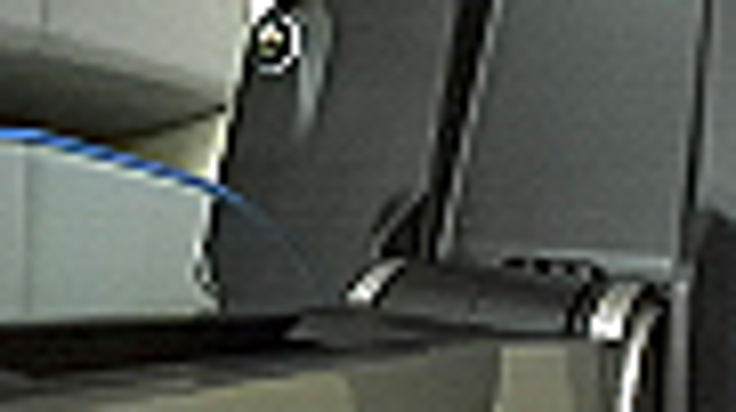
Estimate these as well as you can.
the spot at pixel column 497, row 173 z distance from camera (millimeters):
543
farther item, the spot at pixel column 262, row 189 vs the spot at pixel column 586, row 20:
spot at pixel column 262, row 189
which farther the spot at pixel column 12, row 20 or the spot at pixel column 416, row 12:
spot at pixel column 12, row 20
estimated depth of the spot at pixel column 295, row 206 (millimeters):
630
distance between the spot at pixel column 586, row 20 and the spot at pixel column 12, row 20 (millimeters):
598
